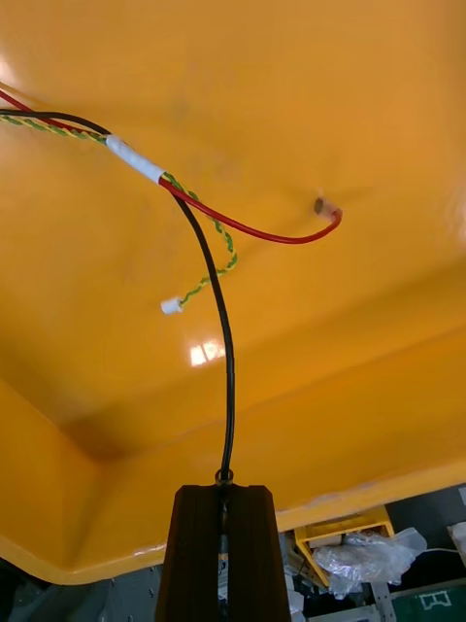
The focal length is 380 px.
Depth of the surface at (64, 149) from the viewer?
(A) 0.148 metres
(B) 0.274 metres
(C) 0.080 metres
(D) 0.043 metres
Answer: (A)
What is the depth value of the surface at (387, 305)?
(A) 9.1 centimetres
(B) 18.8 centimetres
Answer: (B)
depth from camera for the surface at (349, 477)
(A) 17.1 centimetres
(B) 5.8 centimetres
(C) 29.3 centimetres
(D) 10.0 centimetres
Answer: (A)
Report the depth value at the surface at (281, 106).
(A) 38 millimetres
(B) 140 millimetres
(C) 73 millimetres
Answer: (B)
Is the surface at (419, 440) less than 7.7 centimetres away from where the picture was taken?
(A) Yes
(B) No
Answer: (B)
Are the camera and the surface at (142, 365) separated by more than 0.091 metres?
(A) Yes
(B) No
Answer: (A)
